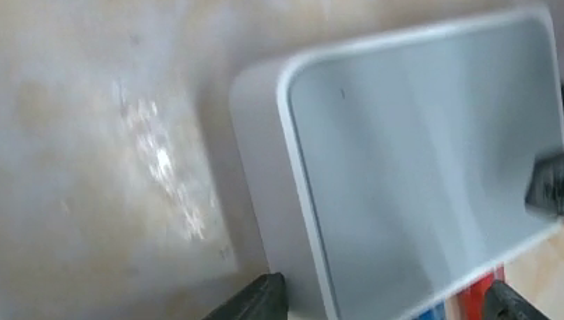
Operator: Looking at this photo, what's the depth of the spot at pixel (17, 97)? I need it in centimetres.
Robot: 12.5 centimetres
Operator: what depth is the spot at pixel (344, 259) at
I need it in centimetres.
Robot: 13.8 centimetres
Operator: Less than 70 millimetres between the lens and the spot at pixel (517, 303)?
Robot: Nope
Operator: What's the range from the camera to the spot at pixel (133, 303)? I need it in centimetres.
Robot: 13.6 centimetres
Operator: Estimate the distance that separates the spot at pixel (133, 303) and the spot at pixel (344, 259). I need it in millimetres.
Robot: 47 millimetres
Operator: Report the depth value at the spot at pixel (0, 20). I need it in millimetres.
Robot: 123 millimetres
